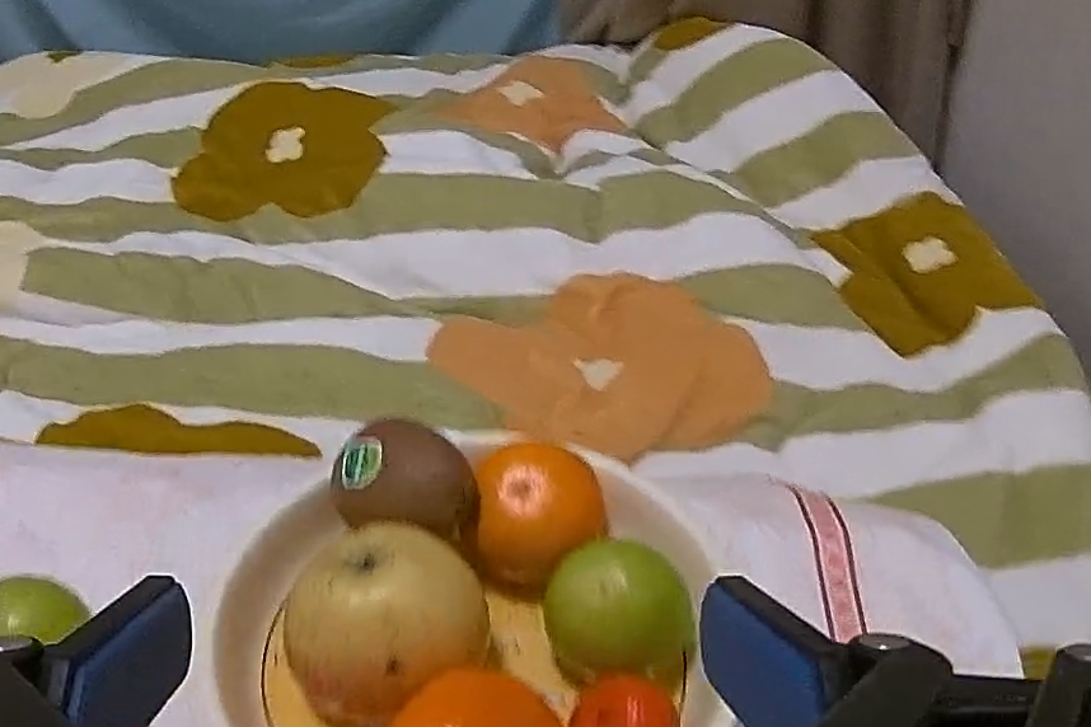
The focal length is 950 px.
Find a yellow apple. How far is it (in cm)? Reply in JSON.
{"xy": [384, 611], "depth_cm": 30.4}
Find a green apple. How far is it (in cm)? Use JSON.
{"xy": [617, 605], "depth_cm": 31.8}
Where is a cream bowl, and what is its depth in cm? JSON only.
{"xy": [242, 603], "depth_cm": 35.6}
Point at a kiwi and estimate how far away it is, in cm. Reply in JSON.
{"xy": [403, 472], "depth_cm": 35.5}
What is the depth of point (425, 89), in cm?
120.2
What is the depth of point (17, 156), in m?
1.129
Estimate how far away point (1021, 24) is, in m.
1.052
